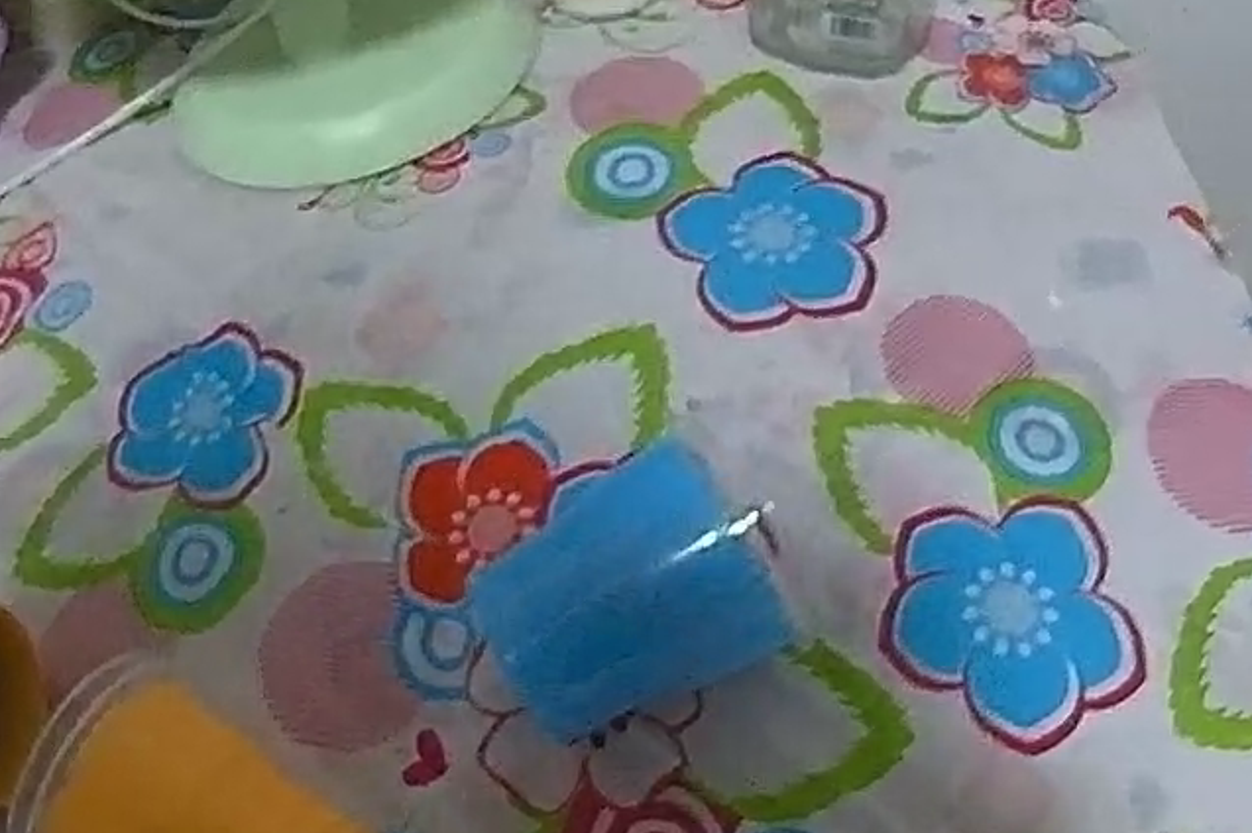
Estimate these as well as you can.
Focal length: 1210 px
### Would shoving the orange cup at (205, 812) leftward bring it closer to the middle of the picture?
no

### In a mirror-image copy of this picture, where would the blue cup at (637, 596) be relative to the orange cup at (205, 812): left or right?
left

